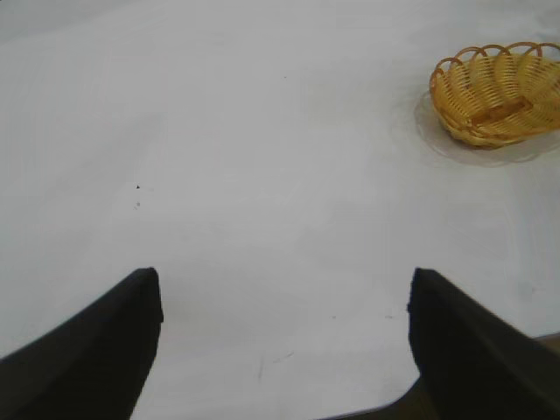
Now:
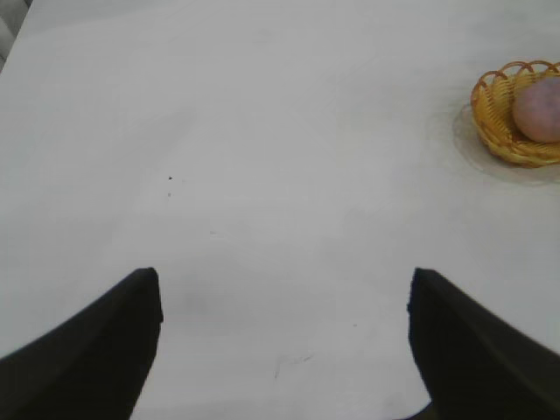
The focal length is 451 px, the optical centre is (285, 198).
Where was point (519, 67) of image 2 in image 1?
[473, 52]
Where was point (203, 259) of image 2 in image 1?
[177, 266]
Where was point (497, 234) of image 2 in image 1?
[464, 216]
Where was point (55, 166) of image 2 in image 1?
[16, 184]
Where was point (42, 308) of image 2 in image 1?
[13, 330]
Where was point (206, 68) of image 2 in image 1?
[166, 73]
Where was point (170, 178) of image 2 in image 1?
[138, 187]
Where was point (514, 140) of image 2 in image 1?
[474, 123]
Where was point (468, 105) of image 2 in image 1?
[427, 93]
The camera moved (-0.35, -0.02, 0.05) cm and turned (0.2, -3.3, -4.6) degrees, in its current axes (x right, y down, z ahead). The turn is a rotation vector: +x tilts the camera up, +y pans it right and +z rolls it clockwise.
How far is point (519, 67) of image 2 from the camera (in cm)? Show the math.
Same point in image 1: (473, 52)
Lens distortion: small
Corrected for the turn = (473, 52) rotated by (-0.2, 3.3, 4.6) degrees = (516, 67)
Shift in x = 516 − 519 = -3 px, too small to triangulate
Estimated depth ≈ 51.5 cm
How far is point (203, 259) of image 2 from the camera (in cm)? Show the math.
Same point in image 1: (177, 266)
Lens distortion: small
Corrected for the turn = (177, 266) rotated by (-0.2, 3.3, 4.6) degrees = (199, 259)
Shift in x = 199 − 203 = -4 px, too small to triangulate
Estimated depth ≈ 37.7 cm
